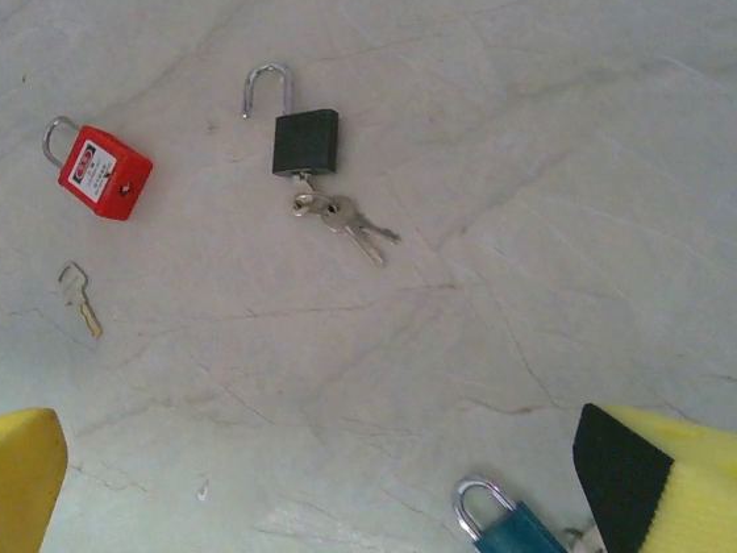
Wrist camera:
Seen from the camera, does reaching the black padlock at [305, 141] from its right put the hand between the key at [80, 298] and the black padlock at [305, 141]?
=> no
To push the black padlock at [305, 141] toward the red padlock at [104, 171], should I put my hand on the left or right side of the black padlock at [305, 141], as seen from the camera?
=> right
Would the red padlock at [104, 171] have a bigger row number than the key at [80, 298] in an image array where row 0 is the top?
=> no
To crop the red padlock at [104, 171] out of the photo while keeping the key at [80, 298], which edge should you trim from: top or bottom?
=> top
